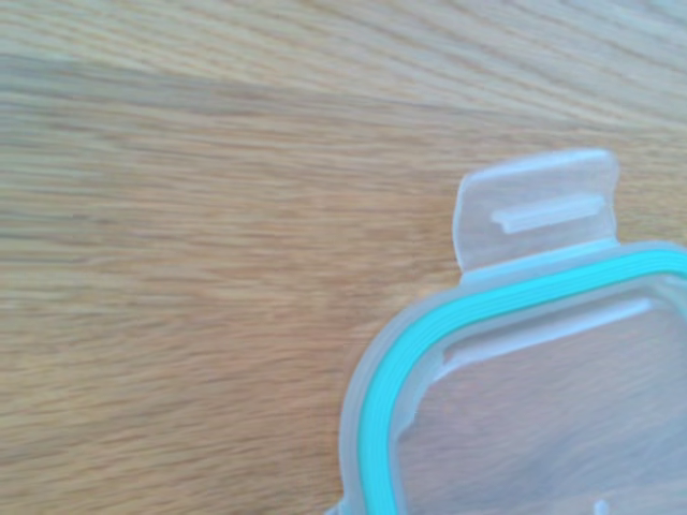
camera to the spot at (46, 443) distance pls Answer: 0.126m
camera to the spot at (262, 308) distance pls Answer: 0.143m
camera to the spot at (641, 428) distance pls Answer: 0.183m
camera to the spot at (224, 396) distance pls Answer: 0.139m
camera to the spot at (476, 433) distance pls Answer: 0.162m
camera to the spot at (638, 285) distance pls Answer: 0.184m
